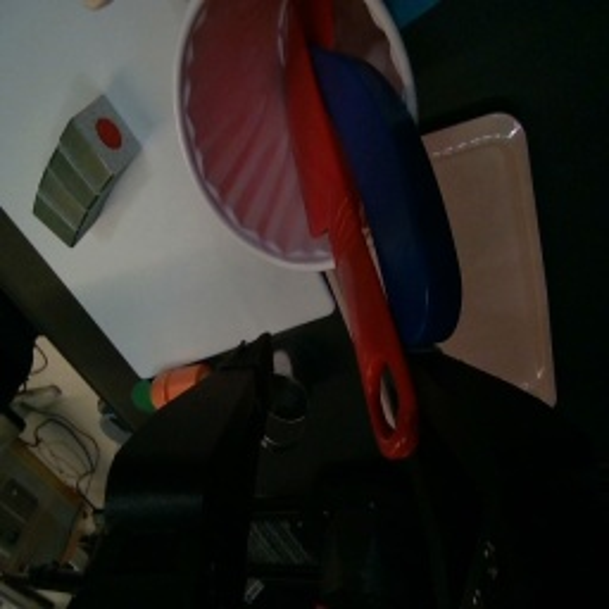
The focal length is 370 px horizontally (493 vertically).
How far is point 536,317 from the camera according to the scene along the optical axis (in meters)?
0.287

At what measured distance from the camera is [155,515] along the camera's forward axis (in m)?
0.070

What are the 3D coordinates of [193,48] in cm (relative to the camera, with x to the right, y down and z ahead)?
(-4.4, -7.5, 14.5)

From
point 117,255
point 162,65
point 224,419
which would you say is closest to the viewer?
point 224,419

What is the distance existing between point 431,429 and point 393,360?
0.018 m

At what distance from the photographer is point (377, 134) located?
0.122 meters

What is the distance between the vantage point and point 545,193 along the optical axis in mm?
241

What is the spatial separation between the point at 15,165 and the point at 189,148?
266 mm

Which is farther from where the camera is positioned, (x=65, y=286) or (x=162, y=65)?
(x=65, y=286)

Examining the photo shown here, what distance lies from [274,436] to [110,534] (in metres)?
0.281

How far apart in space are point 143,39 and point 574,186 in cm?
29.0

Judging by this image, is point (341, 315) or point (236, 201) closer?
point (236, 201)

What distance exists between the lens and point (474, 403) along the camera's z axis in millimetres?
86

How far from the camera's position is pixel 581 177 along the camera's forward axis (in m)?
0.231

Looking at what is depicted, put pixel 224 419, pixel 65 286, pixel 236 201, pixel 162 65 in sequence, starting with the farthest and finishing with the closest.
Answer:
pixel 65 286, pixel 162 65, pixel 236 201, pixel 224 419

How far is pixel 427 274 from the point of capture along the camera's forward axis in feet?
0.344

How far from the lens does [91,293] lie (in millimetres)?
394

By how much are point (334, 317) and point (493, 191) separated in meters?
0.148

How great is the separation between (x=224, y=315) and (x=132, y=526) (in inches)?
11.73

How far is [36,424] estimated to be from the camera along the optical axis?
7.788ft

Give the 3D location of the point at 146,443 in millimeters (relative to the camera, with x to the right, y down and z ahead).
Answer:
(-33, 21, 77)

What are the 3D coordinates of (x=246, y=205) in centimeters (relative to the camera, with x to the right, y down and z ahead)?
(-3.0, -3.8, 18.7)

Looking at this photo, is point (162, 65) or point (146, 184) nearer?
point (162, 65)
